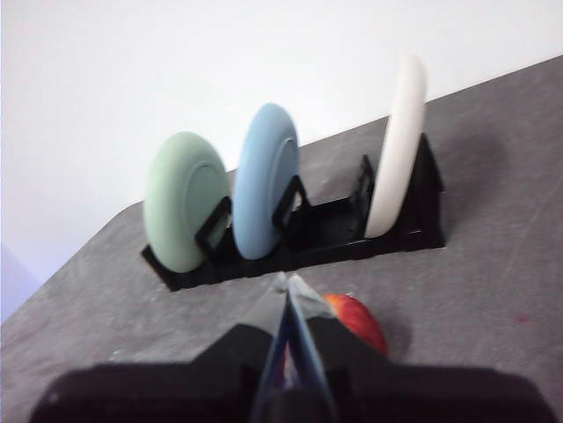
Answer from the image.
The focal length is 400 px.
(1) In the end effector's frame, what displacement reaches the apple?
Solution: right: 48 millimeters, down: 111 millimeters and forward: 141 millimeters
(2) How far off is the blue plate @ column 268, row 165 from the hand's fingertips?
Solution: 298 millimeters
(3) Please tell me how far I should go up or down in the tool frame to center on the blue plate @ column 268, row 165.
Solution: down: 36 millimeters
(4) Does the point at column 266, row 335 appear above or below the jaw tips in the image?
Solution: below
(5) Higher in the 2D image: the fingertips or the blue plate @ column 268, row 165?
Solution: the blue plate @ column 268, row 165
